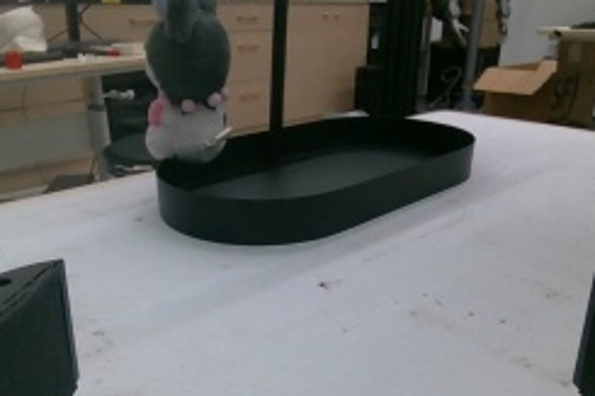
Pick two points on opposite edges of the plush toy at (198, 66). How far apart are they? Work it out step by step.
True span ≈ 5.2 cm
Edges: (149, 66), (227, 66)
Span in pixels = 227 - 149 = 78 px
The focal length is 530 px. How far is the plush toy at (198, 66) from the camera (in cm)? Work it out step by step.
Depth = focal length × true span / span in pixels = 530 × 5.2 / 78 = 35.3 cm
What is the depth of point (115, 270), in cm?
29.7
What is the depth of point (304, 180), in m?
0.446
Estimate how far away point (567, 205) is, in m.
0.389
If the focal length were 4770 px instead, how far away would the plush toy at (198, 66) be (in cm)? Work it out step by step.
Depth = focal length × true span / span in pixels = 4770 × 5.2 / 78 = 318.0 cm
